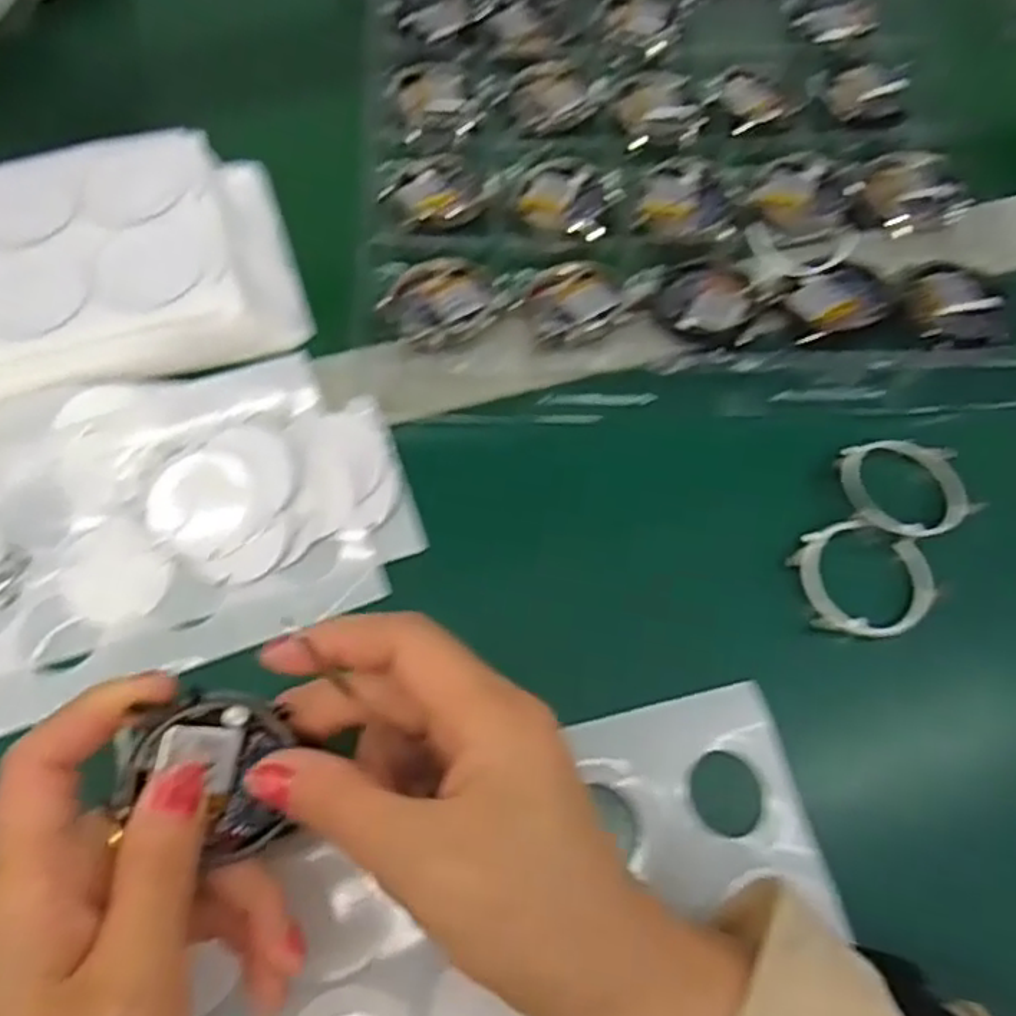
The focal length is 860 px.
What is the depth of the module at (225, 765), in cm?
23.3
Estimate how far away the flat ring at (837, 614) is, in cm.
33.0
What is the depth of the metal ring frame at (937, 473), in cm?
34.6
